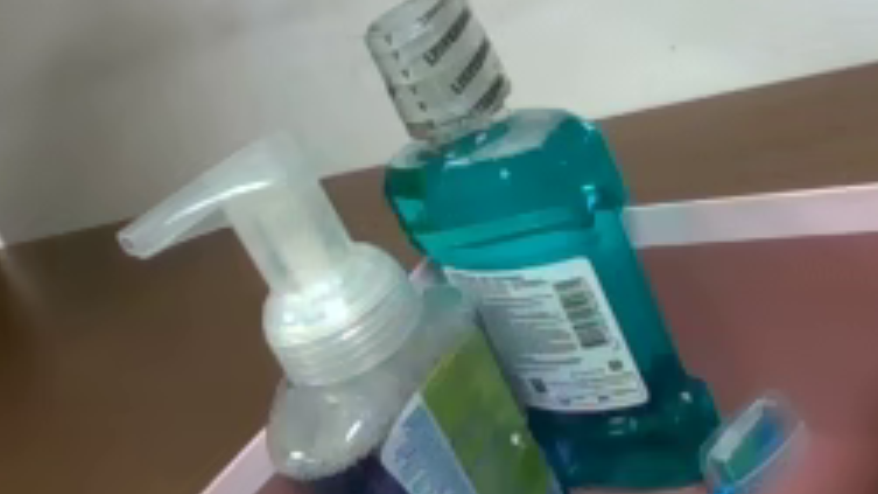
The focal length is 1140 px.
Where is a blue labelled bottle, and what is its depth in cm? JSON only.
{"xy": [505, 190], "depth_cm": 32.7}
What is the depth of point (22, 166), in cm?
98.5
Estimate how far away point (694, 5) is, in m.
0.633
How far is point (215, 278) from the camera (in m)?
0.750
